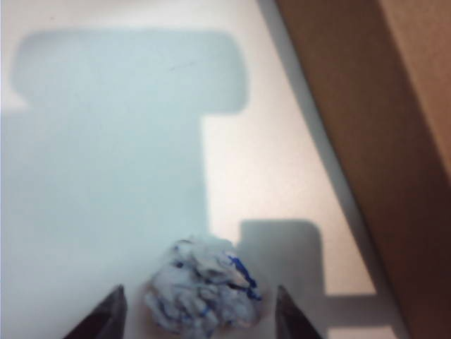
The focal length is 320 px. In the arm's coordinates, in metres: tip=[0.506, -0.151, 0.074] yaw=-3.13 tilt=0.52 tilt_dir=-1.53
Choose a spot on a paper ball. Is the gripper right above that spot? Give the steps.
Paper ball: pixel (205, 286)
Going straight down, the gripper lands at: (206, 278)
Gap right in the picture ≈ 0.000 m
Gap up in the picture ≈ -0.004 m
Picture right, in the arm's axes = (cos(yaw), sin(yaw)) = (cos(-3.13), sin(-3.13)) = (-1.000, -0.012)
Picture up, in the arm's axes = (-sin(yaw), cos(yaw)) = (0.012, -1.000)
Move = gap right * picture right + gap up * picture up = 0.000 * (-1.000, -0.012) + (-0.004) * (0.012, -1.000) = (0.000, 0.004) m
Target = tip + move = (0.506, -0.151) + (0.000, 0.004) = (0.506, -0.147) m
Length of the move = sqrt(0.000^2 + 0.004^2) = 0.004 m
Lined up (within 0.02 m)? 0.004 < 0.02, so yes
